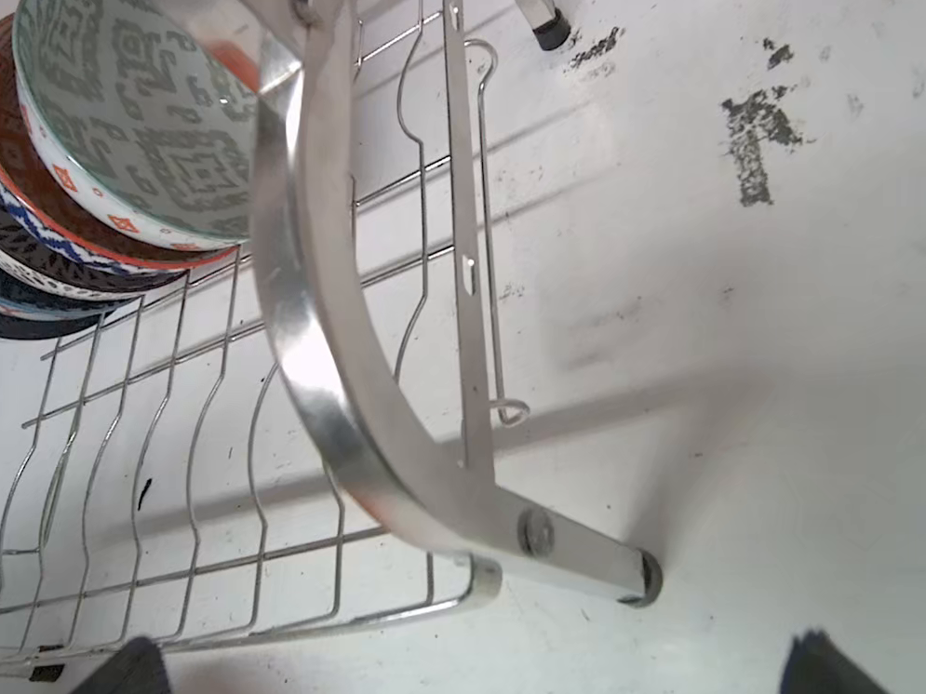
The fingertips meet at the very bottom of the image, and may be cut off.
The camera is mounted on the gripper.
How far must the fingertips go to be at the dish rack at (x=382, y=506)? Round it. roughly 1 inch
